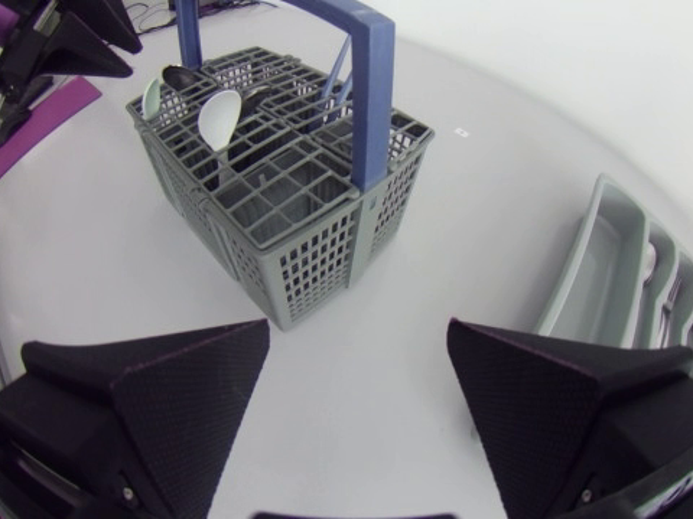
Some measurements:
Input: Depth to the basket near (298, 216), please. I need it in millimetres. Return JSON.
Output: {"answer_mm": 165}
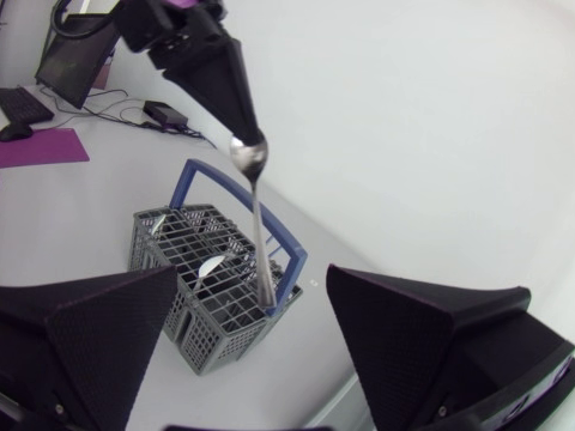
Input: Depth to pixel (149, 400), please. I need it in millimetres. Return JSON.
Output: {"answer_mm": 238}
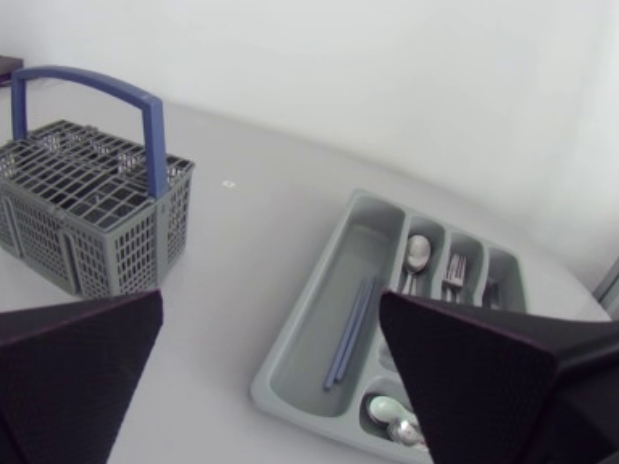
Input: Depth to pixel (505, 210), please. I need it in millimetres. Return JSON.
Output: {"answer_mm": 778}
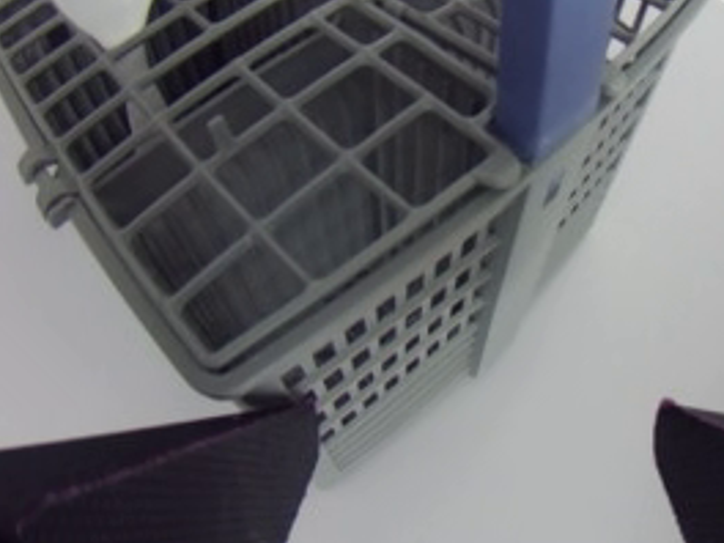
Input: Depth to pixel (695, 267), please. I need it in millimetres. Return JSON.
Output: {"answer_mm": 221}
